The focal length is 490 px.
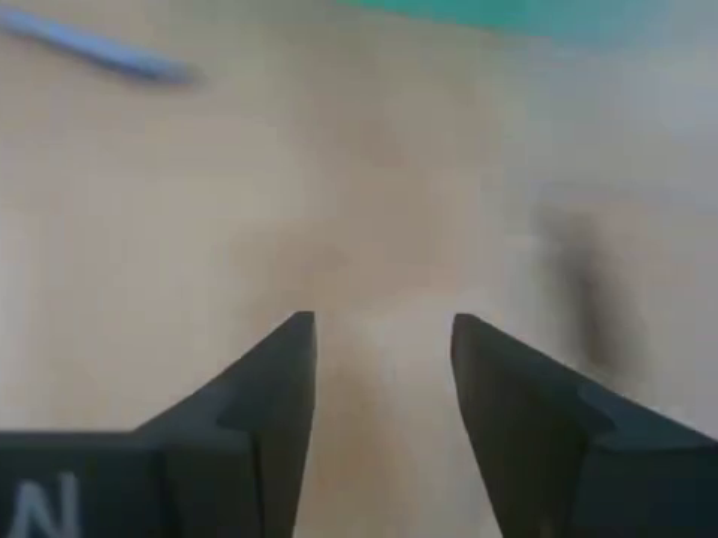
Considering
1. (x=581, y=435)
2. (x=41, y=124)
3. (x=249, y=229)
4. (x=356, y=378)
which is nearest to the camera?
(x=581, y=435)

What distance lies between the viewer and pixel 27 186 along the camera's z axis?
0.761ft

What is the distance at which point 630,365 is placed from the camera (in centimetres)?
18.0

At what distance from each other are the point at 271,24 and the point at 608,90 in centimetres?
16.6

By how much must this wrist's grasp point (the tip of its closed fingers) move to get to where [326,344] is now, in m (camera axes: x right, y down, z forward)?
(-0.018, 0.012, 0.083)

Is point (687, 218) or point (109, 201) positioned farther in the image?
point (109, 201)

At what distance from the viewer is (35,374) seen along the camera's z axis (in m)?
0.200

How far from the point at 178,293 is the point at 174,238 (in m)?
0.027

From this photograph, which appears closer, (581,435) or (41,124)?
(581,435)

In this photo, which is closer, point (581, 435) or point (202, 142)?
point (581, 435)

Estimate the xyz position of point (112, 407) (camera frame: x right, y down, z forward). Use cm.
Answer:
(-10.0, 5.6, 19.2)

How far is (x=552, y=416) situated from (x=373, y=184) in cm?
15.8

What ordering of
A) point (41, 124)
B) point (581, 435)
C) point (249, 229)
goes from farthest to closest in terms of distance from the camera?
point (41, 124)
point (249, 229)
point (581, 435)

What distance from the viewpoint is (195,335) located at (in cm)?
19.9

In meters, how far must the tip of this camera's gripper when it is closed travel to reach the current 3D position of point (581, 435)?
0.052

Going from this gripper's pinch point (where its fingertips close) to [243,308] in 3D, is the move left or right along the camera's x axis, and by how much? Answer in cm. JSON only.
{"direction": "left", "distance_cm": 5.4}

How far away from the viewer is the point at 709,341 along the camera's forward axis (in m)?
0.180

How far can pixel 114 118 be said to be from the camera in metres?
0.240

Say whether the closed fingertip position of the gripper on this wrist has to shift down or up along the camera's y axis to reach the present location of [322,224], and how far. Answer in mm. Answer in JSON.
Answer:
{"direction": "up", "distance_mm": 37}

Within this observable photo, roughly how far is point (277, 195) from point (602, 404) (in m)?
0.171

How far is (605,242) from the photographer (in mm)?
196

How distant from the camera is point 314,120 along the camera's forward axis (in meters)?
0.229

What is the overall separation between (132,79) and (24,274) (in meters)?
0.112

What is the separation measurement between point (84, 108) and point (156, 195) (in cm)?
7.1

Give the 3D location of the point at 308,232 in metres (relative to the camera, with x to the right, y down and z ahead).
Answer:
(-0.022, -0.016, 0.210)

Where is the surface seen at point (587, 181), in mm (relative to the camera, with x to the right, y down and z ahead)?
(94, -36, 206)

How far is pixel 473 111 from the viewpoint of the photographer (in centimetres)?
22.2
